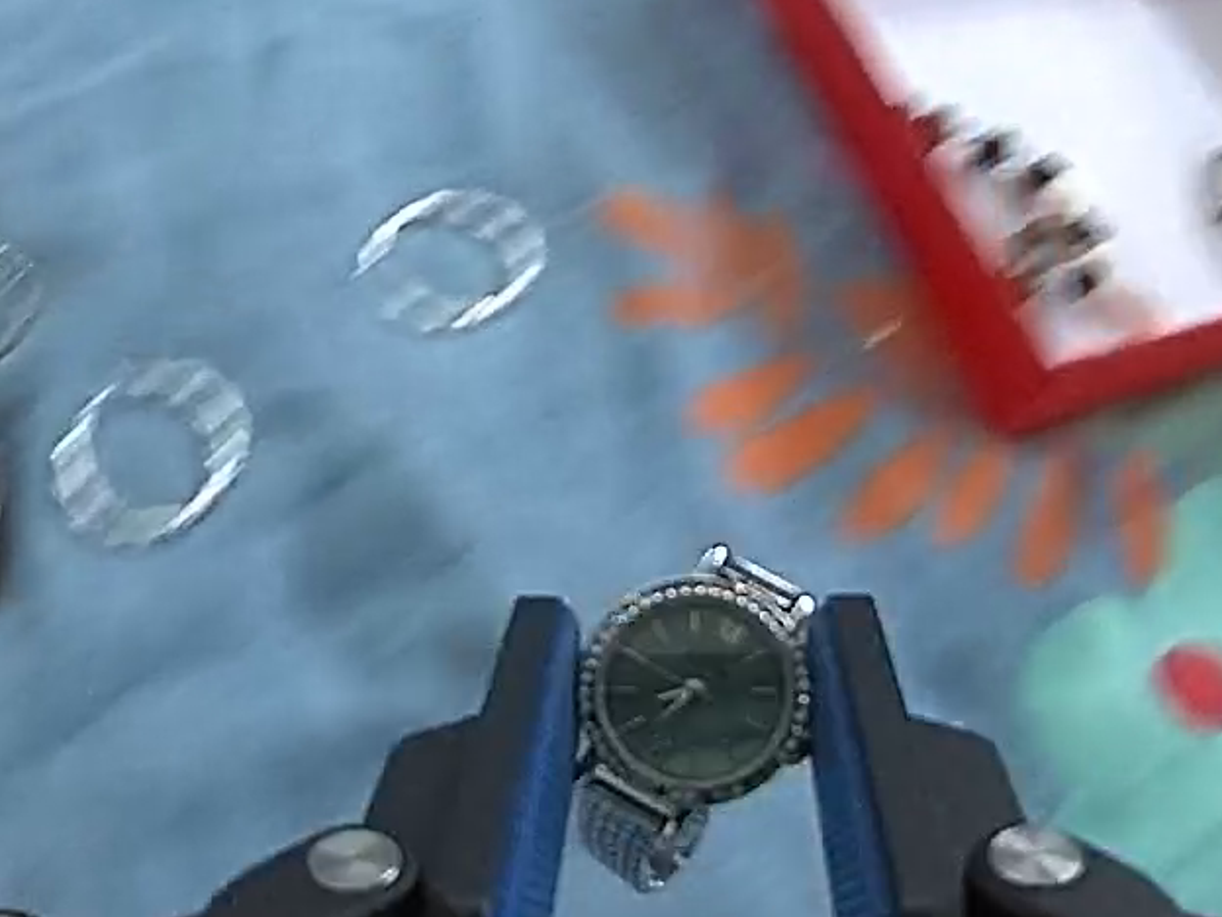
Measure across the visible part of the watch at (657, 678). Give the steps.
Actual size ≈ 2.2 cm
Edges: (603, 618), (758, 788)
Apparent size = √((758 - 603)² + (788 - 618)²) = 230 px
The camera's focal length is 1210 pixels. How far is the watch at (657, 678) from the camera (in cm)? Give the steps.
Distance = focal length × actual size / apparent size = 1210 × 2.2 / 230 = 11.6 cm
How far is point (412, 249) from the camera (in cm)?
28.8
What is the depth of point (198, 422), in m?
0.25
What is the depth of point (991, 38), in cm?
37.6
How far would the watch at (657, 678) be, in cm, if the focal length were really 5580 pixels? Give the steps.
Distance = focal length × actual size / apparent size = 5580 × 2.2 / 230 = 53.4 cm
